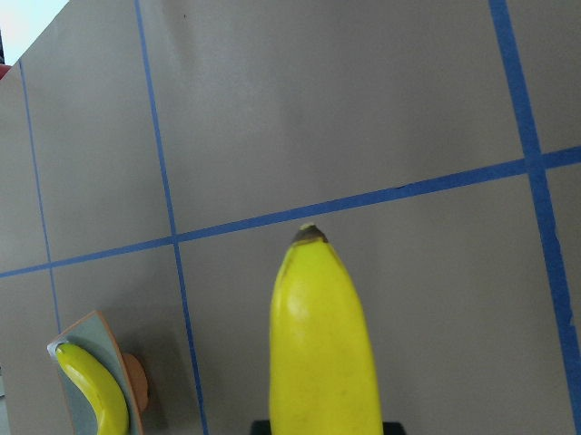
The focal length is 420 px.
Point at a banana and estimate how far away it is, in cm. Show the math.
Position in the image: (323, 378)
Edge pixels: (270, 329), (366, 329)
Apparent span = 366 - 270 = 96 px
Physical span ~ 3.3 cm
Distance = focal length * physical span / apparent span = 420 * 3.3 / 96 = 14.4 cm
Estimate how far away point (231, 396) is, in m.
0.479
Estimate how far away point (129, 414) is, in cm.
53.9
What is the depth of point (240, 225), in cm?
44.8
